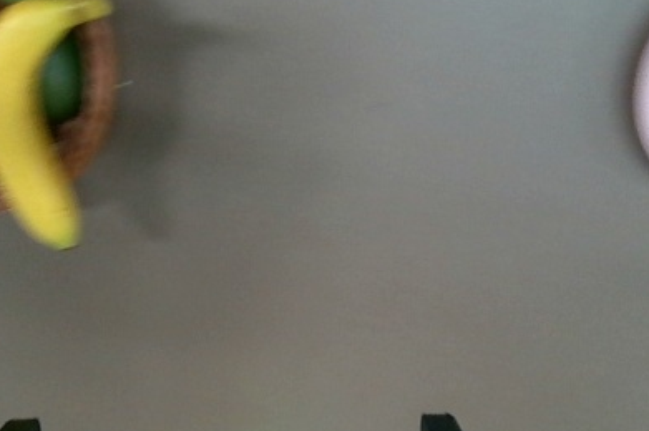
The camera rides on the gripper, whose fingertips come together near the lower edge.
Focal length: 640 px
End effector frame, image vertical: up or down toward the banana at (20, 118)? Format: JSON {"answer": "up"}
What's the camera depth reading for the banana at (20, 118)? I need it in mm. Format: JSON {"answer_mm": 436}
Does the banana at (20, 118) lie left or right of the jaws? Format: JSON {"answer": "left"}
